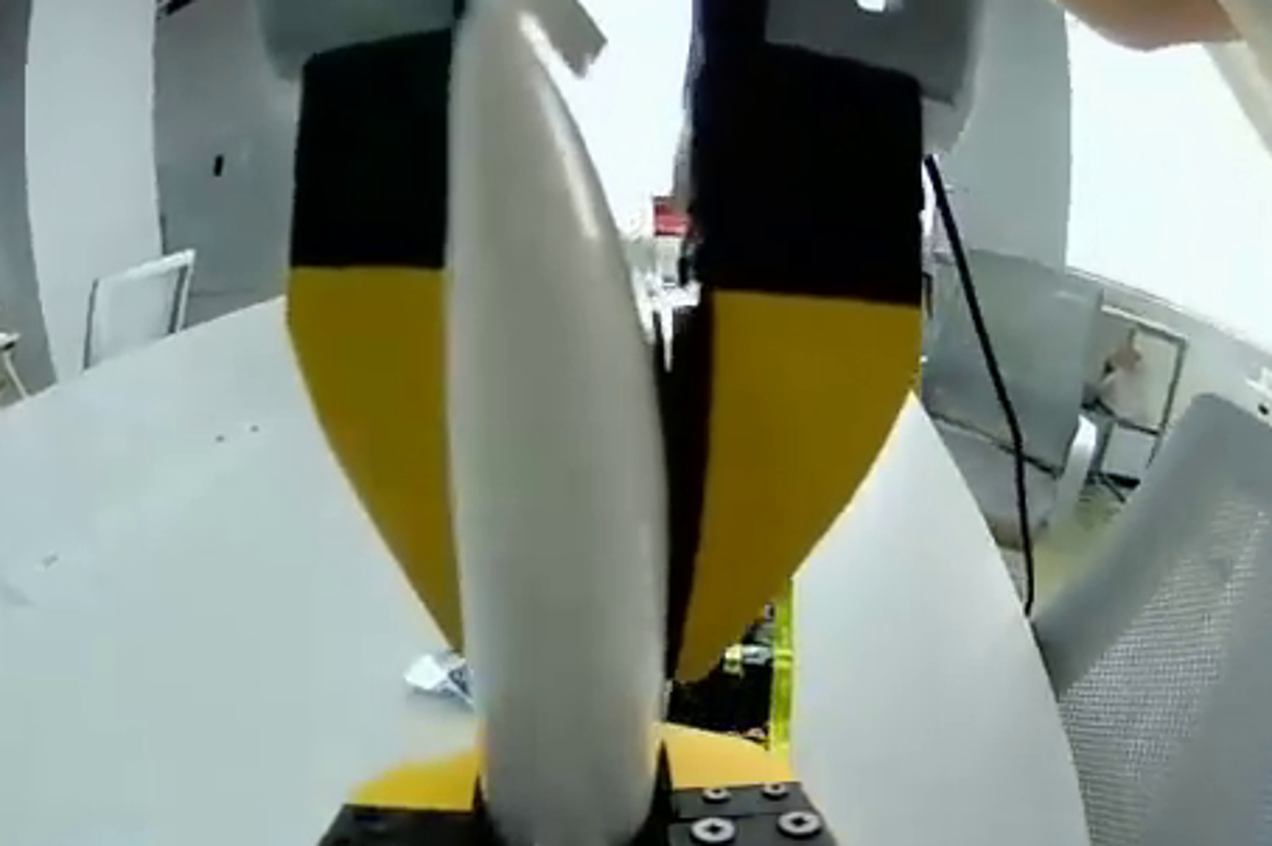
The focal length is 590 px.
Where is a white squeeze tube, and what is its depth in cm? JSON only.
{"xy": [556, 455], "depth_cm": 4.8}
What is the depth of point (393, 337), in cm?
5.2
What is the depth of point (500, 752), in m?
0.060
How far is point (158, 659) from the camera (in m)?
0.234
